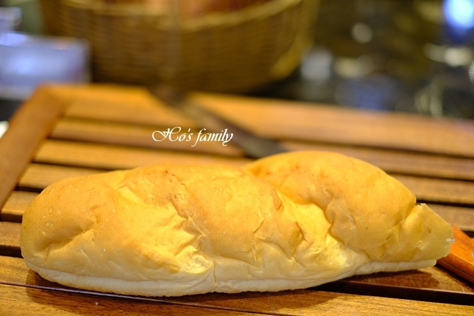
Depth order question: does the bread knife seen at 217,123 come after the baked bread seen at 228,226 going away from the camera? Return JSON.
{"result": true}

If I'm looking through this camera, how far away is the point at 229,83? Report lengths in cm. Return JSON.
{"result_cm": 55.6}

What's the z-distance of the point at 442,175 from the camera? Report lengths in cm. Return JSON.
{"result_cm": 43.8}

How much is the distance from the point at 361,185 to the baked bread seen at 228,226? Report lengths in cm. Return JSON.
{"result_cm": 7.4}

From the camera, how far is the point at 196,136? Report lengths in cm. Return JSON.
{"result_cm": 46.5}

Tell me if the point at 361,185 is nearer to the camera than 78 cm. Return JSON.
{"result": true}

